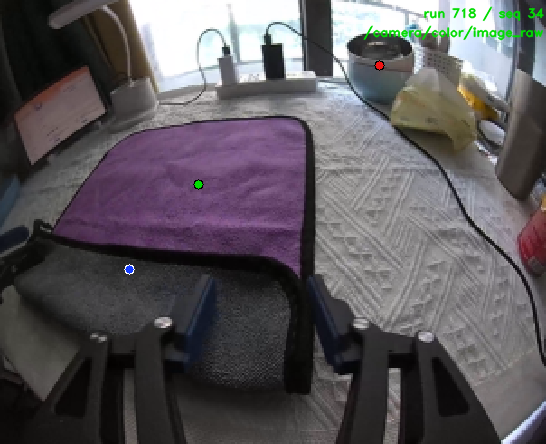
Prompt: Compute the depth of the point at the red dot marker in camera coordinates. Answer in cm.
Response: The depth of the point at the red dot marker is 25.1 centimeters.

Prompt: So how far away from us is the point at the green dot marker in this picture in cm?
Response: The point at the green dot marker lies at roughly 20.3 centimeters from the camera.

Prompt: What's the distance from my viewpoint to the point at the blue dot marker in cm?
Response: Looking through the camera, the point at the blue dot marker is about 14.2 centimeters away.

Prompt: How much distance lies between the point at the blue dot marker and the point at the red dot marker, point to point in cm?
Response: The vector from the point at the blue dot marker to the point at the red dot marker has a length of 39.1 centimeters.

